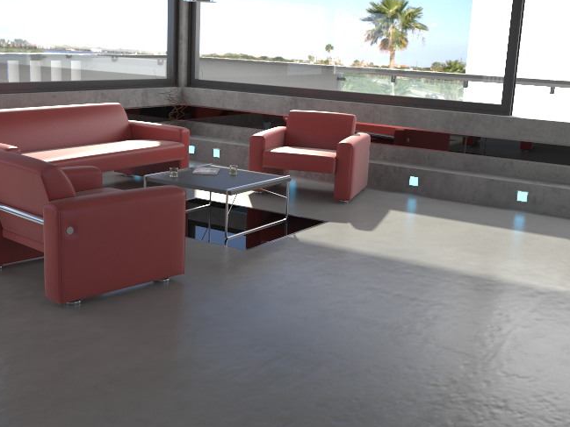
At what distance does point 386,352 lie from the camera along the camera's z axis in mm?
4420

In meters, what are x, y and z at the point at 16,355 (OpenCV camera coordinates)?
(-1.43, 0.76, 4.12)

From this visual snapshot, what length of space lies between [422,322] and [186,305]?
151cm

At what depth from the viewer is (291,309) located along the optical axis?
5.05 meters

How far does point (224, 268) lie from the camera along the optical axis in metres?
5.85

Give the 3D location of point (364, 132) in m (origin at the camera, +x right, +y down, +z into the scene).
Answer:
(1.00, -1.02, 9.84)

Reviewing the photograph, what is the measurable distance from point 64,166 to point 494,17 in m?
5.09

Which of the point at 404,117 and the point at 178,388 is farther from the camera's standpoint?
the point at 404,117

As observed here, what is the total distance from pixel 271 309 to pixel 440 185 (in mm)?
4499

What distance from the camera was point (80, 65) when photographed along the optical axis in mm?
9703

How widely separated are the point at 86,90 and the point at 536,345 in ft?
22.5

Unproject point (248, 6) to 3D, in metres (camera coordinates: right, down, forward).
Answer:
(-0.49, -2.83, 10.64)

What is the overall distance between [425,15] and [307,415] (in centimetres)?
682

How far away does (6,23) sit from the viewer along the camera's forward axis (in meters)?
8.68

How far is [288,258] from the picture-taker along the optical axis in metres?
6.22

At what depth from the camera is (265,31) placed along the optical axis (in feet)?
34.7

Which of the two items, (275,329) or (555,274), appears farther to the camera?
(555,274)

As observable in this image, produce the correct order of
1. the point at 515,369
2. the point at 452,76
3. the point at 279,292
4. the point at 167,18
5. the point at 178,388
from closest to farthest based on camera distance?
the point at 178,388 < the point at 515,369 < the point at 279,292 < the point at 452,76 < the point at 167,18

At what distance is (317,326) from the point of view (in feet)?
15.6

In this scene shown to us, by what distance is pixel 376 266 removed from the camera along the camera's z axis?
6.10m

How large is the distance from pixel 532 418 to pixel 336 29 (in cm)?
715

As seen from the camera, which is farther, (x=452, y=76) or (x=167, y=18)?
(x=167, y=18)

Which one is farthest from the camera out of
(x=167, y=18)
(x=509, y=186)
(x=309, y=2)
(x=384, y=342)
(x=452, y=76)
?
(x=167, y=18)
